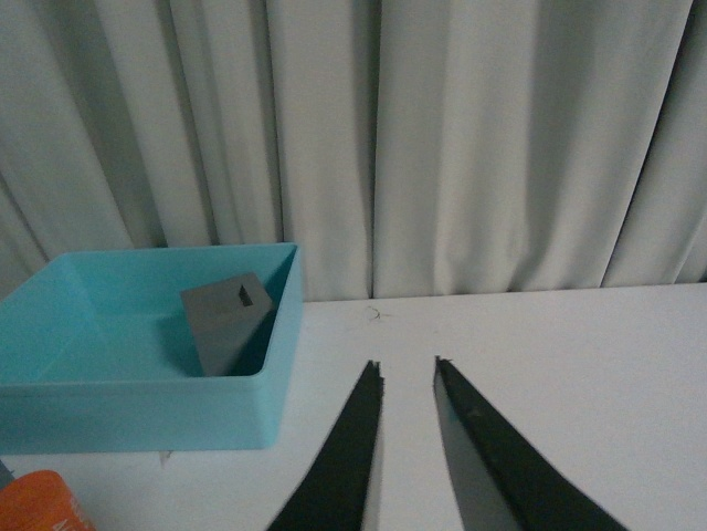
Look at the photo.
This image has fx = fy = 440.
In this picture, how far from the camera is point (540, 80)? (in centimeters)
roughly 46.1cm
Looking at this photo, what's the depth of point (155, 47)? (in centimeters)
roughly 43.8cm
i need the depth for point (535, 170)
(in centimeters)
roughly 51.8cm
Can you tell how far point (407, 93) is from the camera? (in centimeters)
roughly 45.2cm
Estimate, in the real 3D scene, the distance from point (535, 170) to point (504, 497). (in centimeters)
roughly 51.6cm
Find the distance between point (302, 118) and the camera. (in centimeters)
roughly 47.3cm
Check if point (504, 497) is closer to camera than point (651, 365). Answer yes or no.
yes
